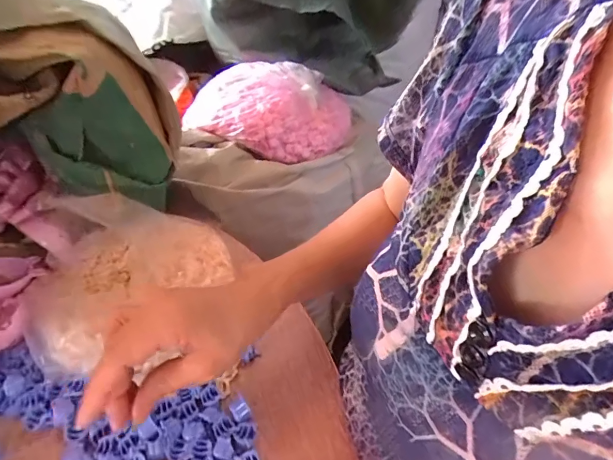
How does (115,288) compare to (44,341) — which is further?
(115,288)

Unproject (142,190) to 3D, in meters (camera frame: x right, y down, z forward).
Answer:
(-0.203, -0.048, 0.489)

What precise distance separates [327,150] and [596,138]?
564 millimetres

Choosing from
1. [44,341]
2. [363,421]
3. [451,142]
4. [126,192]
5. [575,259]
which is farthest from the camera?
[126,192]

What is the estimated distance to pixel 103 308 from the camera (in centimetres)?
39.0

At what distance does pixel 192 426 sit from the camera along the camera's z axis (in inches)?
12.76

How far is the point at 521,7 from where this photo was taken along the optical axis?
211 millimetres

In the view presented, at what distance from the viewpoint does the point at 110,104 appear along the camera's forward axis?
37.3 cm

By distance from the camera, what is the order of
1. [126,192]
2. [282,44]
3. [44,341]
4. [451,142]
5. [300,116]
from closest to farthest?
[451,142] < [44,341] < [126,192] < [300,116] < [282,44]

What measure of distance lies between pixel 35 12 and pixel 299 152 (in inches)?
15.91

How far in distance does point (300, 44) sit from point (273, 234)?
1.410 feet

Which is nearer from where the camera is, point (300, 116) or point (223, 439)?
point (223, 439)

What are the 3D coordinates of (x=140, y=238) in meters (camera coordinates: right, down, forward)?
(-0.186, 0.009, 0.444)

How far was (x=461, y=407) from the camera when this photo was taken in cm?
20.6

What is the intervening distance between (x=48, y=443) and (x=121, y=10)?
1307 millimetres

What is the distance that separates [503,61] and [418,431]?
209 mm

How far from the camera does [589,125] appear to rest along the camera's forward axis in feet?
0.521

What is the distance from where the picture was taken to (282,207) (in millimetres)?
651

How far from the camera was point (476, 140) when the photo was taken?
20.9cm

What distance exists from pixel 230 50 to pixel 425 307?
0.818 metres

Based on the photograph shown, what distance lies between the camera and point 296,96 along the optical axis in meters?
0.701

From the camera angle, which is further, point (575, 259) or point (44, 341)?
point (44, 341)

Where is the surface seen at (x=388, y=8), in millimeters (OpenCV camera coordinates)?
(148, -399, 712)
